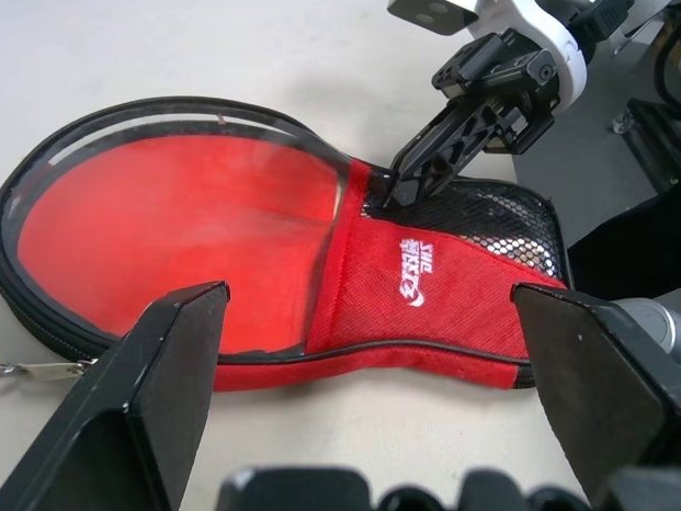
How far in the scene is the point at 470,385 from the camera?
0.632 feet

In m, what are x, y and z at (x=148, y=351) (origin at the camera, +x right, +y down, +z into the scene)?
(-0.029, 0.015, 0.066)

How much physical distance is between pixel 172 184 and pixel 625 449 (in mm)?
213

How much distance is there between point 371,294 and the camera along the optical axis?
183 millimetres

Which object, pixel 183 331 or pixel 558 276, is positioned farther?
pixel 558 276

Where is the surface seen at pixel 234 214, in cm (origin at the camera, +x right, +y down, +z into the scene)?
(-5.4, -2.1, 21.8)

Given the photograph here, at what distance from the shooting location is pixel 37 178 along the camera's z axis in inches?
7.73

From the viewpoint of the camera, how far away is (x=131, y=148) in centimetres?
22.6

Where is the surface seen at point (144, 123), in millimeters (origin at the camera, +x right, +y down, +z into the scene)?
(-108, -73, 236)

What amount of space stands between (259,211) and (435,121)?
0.341 feet

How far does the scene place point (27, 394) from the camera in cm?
15.4

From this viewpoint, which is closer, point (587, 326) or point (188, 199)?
point (587, 326)

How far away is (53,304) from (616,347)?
17.5cm

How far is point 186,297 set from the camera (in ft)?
0.272

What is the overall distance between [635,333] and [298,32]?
393 mm

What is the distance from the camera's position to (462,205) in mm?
235

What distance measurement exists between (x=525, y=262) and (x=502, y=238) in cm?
1.7

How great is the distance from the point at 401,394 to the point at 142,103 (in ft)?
0.679

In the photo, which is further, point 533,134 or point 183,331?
point 533,134

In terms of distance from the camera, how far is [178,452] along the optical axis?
0.069m

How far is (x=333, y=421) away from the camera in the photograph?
0.170 metres
